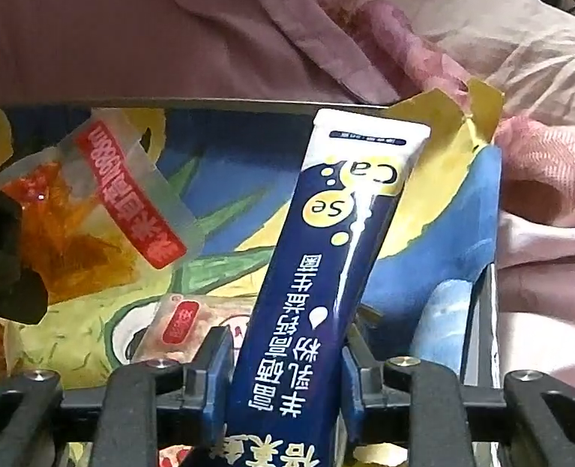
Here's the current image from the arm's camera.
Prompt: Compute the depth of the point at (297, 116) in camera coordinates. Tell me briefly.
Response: Looks like 11.8 in.

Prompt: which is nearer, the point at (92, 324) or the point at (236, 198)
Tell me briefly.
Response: Going with the point at (92, 324).

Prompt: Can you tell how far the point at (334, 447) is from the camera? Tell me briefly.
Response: 4.6 in, roughly.

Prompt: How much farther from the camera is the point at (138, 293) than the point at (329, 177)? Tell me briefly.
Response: 3.1 in more distance.

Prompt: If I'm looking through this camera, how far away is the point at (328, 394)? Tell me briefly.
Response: About 4.7 in from the camera.

